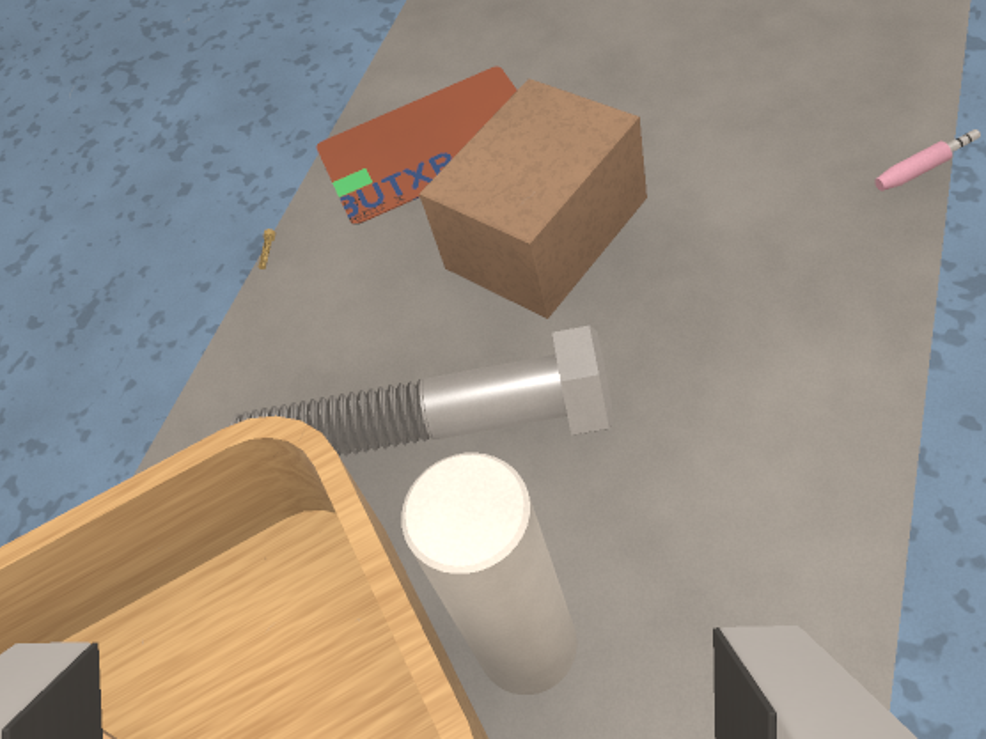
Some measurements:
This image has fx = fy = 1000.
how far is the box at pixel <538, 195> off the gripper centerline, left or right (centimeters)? right by 2.8 cm
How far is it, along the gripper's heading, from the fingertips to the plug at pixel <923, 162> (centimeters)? approx. 23.0 cm
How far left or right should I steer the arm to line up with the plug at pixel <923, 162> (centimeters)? right by 16.0 cm
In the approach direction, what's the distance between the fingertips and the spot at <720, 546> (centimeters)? approx. 16.5 cm
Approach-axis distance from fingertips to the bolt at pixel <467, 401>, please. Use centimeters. approx. 18.4 cm
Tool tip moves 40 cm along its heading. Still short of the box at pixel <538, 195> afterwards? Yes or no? no
